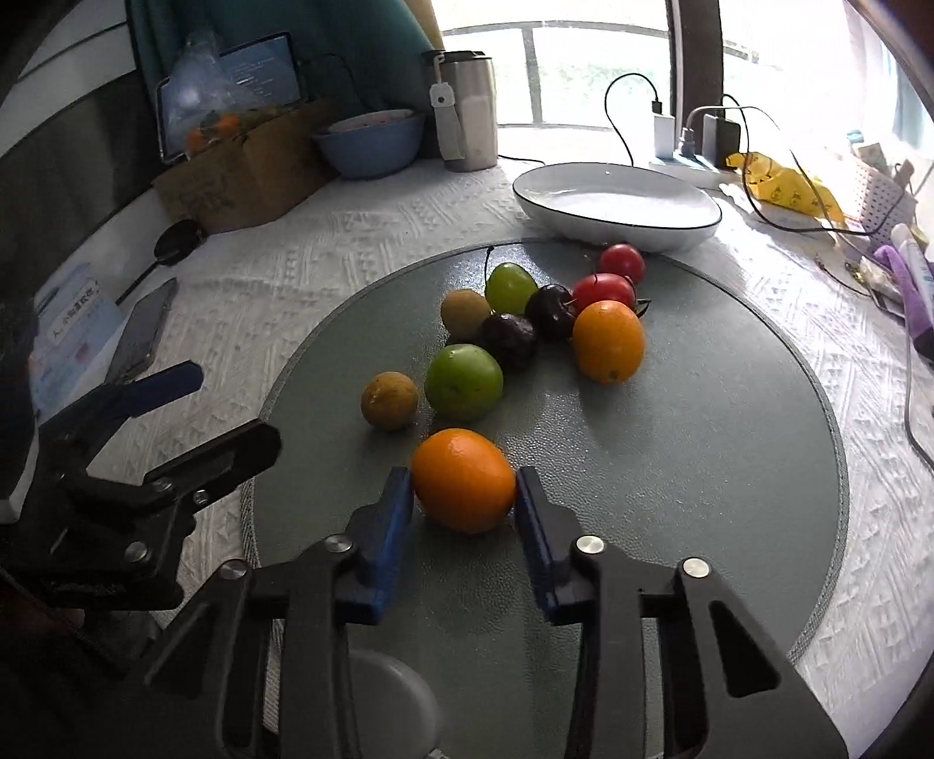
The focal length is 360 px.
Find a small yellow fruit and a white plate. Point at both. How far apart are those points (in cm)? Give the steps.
Small yellow fruit: at (390, 396), depth ~ 14.5 cm
White plate: at (601, 204), depth ~ 28.0 cm
Offset across the image ~ 22.8 cm
Depth offset = 28.0 - 14.5 = 13.5 cm
Distance = sqrt(offset across the image**2 + depth offset**2) = sqrt(22.8**2 + 13.5**2) = 26.5 cm
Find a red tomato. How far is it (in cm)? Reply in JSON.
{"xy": [620, 259], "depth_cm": 18.4}
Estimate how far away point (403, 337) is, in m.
0.200
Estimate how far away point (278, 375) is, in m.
0.200
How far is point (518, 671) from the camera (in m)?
0.088
